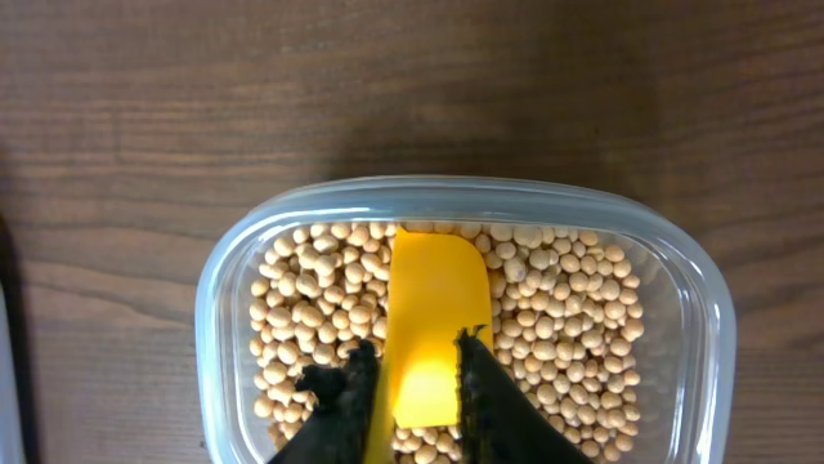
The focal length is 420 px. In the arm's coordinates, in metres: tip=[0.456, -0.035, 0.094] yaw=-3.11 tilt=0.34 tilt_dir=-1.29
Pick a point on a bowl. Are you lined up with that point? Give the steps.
Bowl: pixel (685, 348)
Where the gripper would land: (413, 354)
Gap right in the picture ~ 0.080 m
Gap up in the picture ~ -0.004 m
Picture right, in the arm's axes = (cos(yaw), sin(yaw)) = (cos(-3.11), sin(-3.11)) = (-1.000, -0.032)
Picture up, in the arm's axes = (-sin(yaw), cos(yaw)) = (0.032, -1.000)
Move = gap right * picture right + gap up * picture up = 0.080 * (-1.000, -0.032) + (-0.004) * (0.032, -1.000) = (-0.080, 0.001) m
Goal = tip + move = (0.456, -0.035) + (-0.080, 0.001) = (0.376, -0.034) m
Distance to move = sqrt((-0.080)**2 + 0.001**2) = 0.080 m
Lined up (within 0.02 m)? 0.080 >= 0.02, so no
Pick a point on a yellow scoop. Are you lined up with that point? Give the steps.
Yellow scoop: pixel (439, 284)
Where the gripper would land: (413, 354)
Gap right in the picture ~ 0.007 m
Gap up in the picture ~ 0.016 m
Picture right, in the arm's axes = (cos(yaw), sin(yaw)) = (cos(-3.11), sin(-3.11)) = (-1.000, -0.032)
Picture up, in the arm's axes = (-sin(yaw), cos(yaw)) = (0.032, -1.000)
Move = gap right * picture right + gap up * picture up = 0.007 * (-1.000, -0.032) + 0.016 * (0.032, -1.000) = (-0.006, -0.016) m
Goal = tip + move = (0.456, -0.035) + (-0.006, -0.016) = (0.450, -0.051) m
Distance to move = sqrt((-0.006)**2 + (-0.016)**2) = 0.017 m
Lined up (within 0.02 m)? 0.017 < 0.02, so yes
